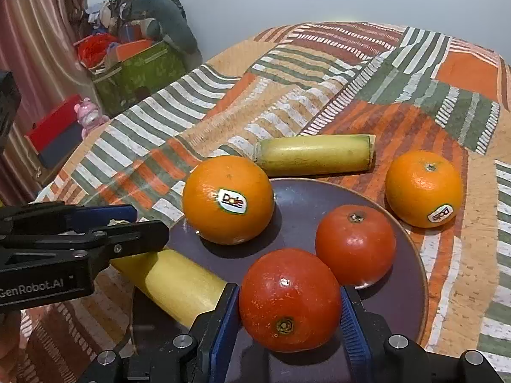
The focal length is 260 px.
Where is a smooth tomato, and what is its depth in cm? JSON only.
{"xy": [290, 299], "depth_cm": 9.6}
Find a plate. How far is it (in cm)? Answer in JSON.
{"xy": [296, 197], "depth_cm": 20.9}
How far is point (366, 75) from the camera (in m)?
0.323
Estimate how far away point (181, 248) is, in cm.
18.9
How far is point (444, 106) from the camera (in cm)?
26.9
